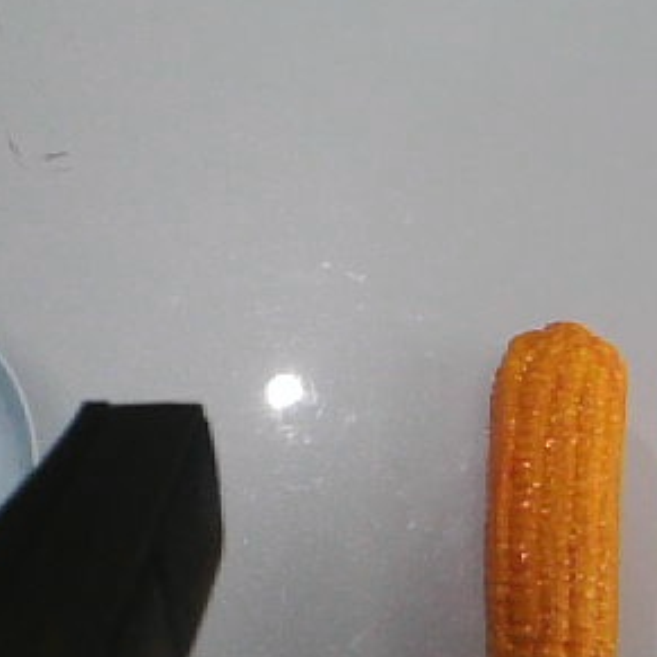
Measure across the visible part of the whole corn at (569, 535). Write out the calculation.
Physical span ≈ 4.0 cm
Opposite edges: (486, 532), (617, 537)
Span in pixels = √((617 − 486)² + (537 − 532)²) = 131 px
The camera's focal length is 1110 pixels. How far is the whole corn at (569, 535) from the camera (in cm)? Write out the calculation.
Distance from the camera = focal length × physical span ÷ span in pixels = 1110 × 4.0 ÷ 131 = 33.9 cm
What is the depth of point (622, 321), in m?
0.433
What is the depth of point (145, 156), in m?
0.505
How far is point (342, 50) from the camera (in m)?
0.544
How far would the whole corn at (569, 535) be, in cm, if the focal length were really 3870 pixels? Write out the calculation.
Distance from the camera = focal length × physical span ÷ span in pixels = 3870 × 4.0 ÷ 131 = 118.2 cm
